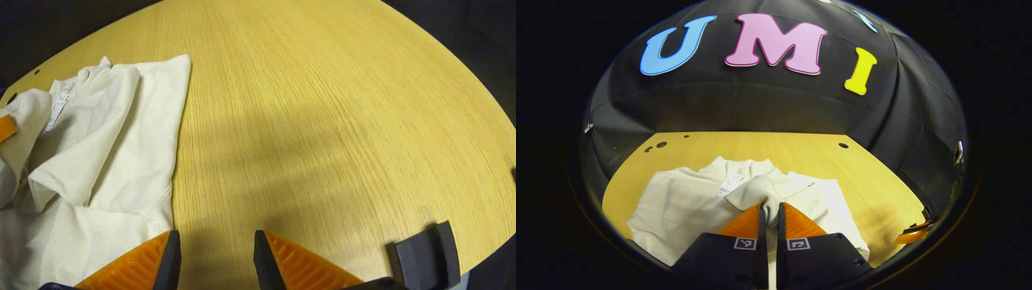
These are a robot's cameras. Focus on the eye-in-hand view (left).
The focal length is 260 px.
pixel (x=268, y=58)–the garment @ (x=96, y=169) distance (centimeters) = 27.2
pixel (x=414, y=64)–pixel (x=260, y=44) distance (centimeters) = 22.6
pixel (x=185, y=19)–pixel (x=204, y=100) distance (centimeters) = 27.8
